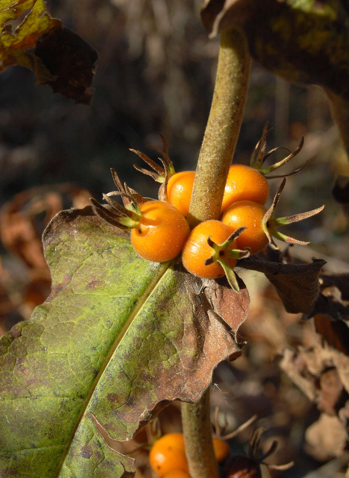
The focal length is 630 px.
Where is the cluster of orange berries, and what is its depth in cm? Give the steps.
Location: (208, 235)
Opposite edges: (107, 220), (321, 209)
Apparent size = sqrt((321 - 107)^2 + (220 - 209)^2) = 214 px
Physical size: about 3.0 cm
Distance from the camera = focal length * physical size / apparent size = 630 * 3.0 / 214 = 8.8 cm
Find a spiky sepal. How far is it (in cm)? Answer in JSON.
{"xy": [283, 221], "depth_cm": 8.9}
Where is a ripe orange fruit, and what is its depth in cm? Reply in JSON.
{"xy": [159, 232], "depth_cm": 8.8}
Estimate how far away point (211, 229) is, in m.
0.09
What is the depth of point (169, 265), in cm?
9.5
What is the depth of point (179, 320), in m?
0.09
